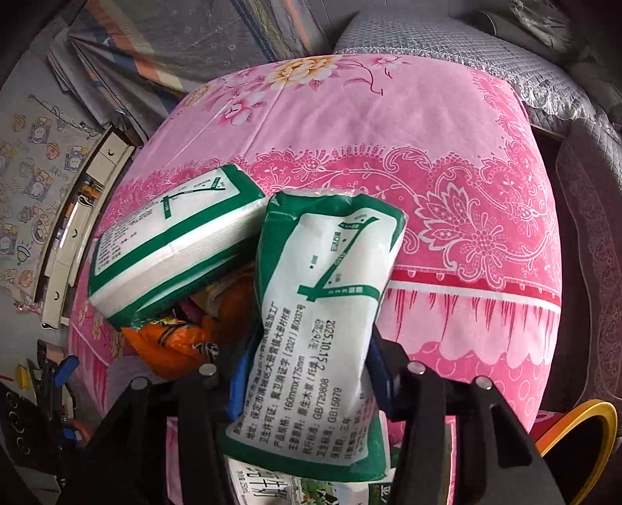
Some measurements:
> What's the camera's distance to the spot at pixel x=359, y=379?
8.5 cm
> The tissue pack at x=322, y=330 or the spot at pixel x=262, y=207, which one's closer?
the tissue pack at x=322, y=330
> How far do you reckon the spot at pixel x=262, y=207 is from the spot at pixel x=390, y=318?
11.2 cm
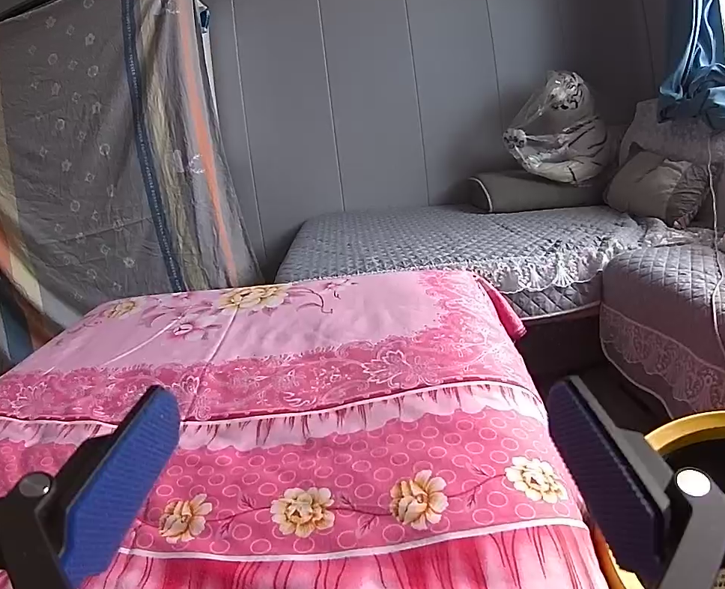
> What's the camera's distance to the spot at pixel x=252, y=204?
205.7 cm
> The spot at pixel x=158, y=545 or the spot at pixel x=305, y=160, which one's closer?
the spot at pixel x=158, y=545
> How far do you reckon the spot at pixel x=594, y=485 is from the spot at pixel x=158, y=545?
29.9 cm
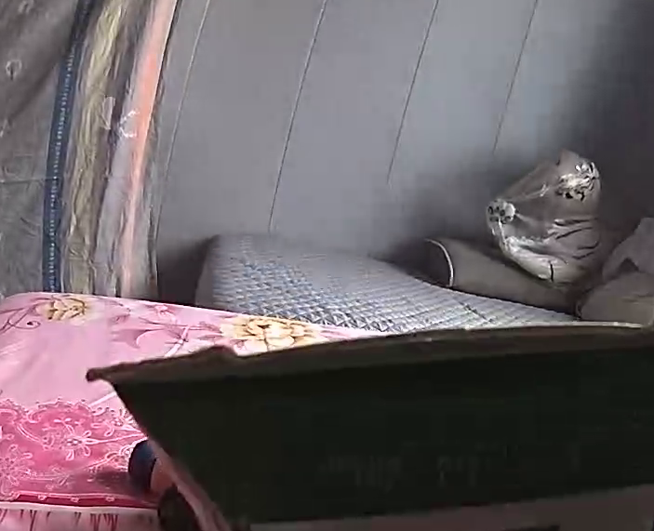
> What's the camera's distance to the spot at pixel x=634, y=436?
6.1 cm
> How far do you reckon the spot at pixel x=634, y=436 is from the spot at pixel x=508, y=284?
199.3 cm
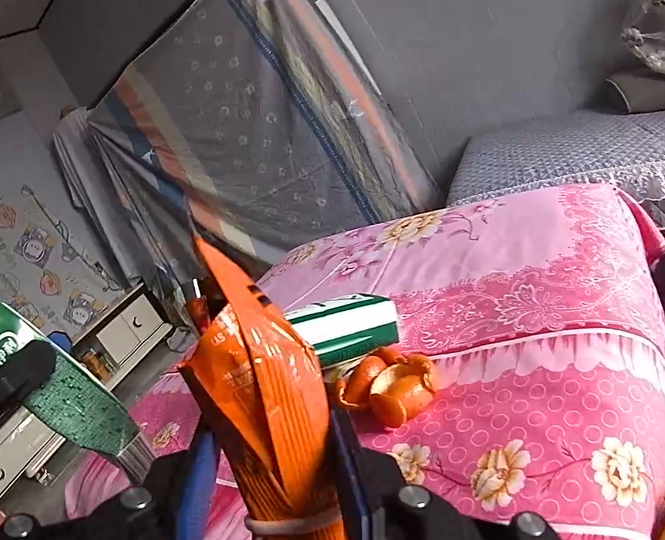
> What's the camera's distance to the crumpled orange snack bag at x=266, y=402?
9.6 cm
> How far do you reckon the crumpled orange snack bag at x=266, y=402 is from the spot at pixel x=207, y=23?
183.4 cm
